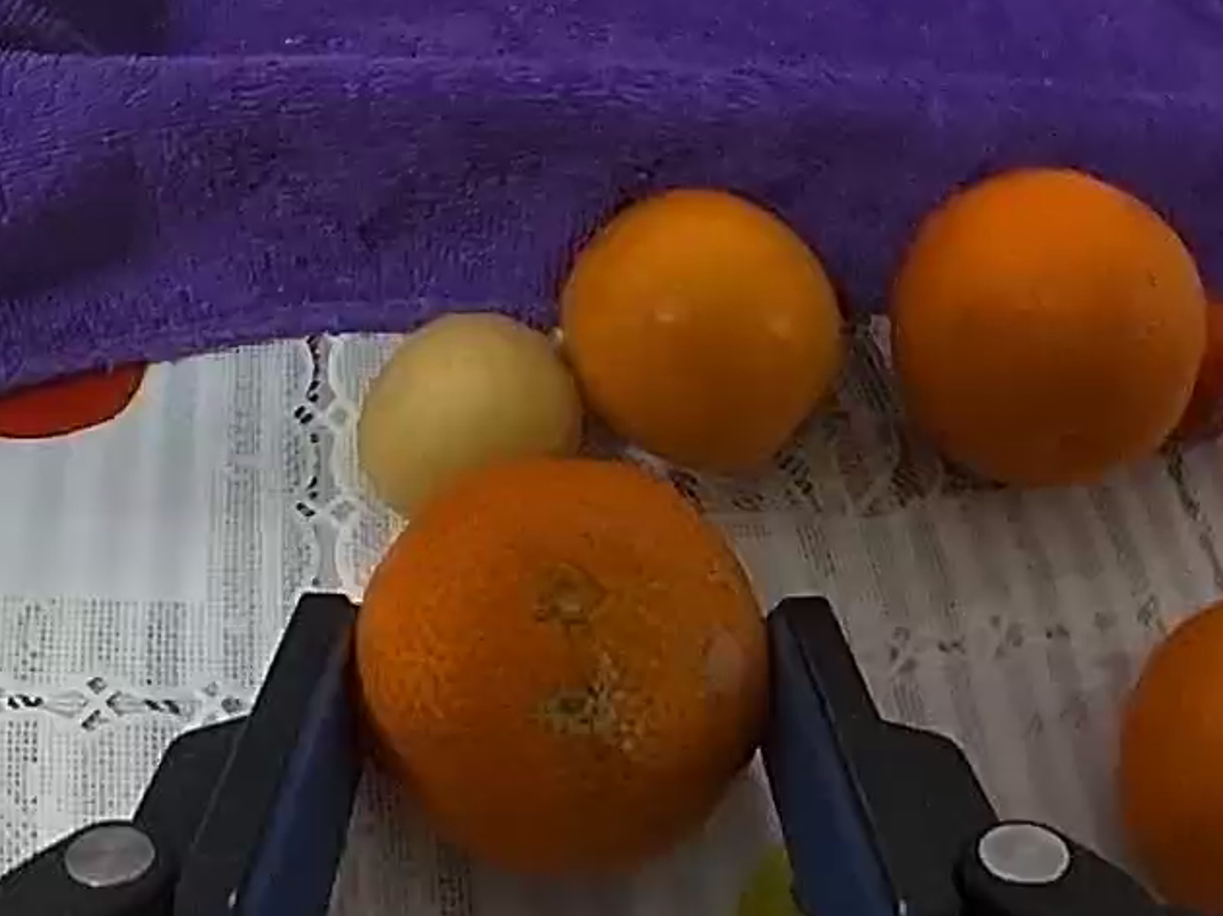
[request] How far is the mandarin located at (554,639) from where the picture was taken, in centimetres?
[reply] Roughly 10.1 centimetres from the viewpoint.
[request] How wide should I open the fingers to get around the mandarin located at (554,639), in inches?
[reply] I'd put it at 1.5 inches.
